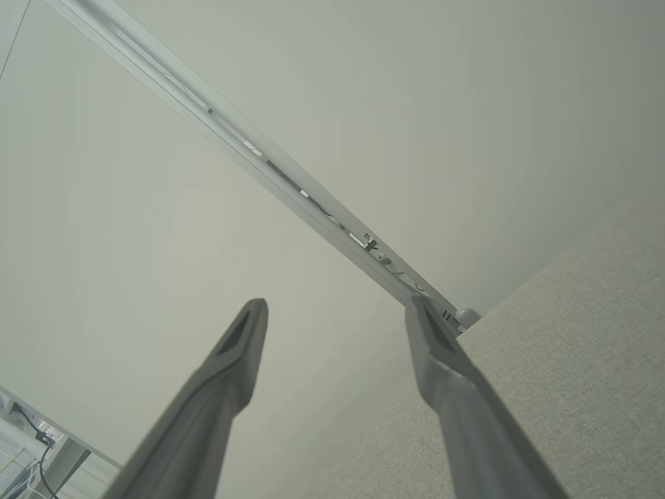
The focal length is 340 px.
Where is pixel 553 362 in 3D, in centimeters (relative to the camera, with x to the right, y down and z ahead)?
(18.1, 9.3, 27.7)

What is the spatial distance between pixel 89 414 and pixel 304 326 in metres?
0.67

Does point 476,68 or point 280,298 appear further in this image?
point 280,298

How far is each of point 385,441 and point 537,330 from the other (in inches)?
8.37

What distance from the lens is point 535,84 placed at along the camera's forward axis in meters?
0.55

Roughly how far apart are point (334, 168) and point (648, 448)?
0.55 m

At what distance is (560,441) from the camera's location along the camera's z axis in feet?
0.75

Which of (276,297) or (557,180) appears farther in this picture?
(276,297)

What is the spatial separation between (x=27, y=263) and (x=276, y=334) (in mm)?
596

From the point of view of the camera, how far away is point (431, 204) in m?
0.64

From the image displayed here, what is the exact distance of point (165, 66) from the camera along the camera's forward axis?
599mm

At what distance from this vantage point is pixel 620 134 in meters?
0.56

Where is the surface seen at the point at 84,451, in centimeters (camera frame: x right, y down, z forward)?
(-71.6, 58.5, 95.3)

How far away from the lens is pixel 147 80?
608mm

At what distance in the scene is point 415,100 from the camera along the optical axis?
0.58 meters

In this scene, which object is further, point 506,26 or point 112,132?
point 112,132

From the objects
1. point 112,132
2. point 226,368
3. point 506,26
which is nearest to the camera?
point 226,368

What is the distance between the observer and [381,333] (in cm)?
73.7

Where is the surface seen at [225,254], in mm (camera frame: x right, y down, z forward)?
(-225, 10, 712)

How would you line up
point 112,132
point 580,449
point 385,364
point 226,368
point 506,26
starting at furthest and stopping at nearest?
point 385,364 → point 112,132 → point 506,26 → point 580,449 → point 226,368

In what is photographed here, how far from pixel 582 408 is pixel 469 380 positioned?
0.23 meters

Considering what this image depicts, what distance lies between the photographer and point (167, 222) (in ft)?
2.29

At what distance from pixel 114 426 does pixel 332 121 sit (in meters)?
0.96
